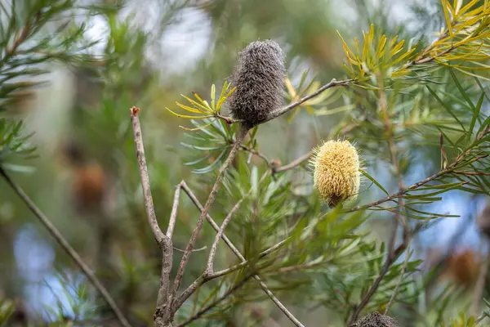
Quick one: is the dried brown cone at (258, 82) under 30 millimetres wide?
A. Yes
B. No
B. No
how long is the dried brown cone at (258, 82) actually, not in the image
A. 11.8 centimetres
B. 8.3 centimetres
B. 8.3 centimetres
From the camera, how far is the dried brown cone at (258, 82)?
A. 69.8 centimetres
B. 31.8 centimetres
A. 69.8 centimetres
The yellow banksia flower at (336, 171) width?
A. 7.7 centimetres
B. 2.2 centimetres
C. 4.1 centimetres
C. 4.1 centimetres
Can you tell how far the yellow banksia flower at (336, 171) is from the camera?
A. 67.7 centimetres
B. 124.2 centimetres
A. 67.7 centimetres
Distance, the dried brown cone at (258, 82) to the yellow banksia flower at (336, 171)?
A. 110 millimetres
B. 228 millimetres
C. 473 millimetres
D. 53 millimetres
A. 110 millimetres
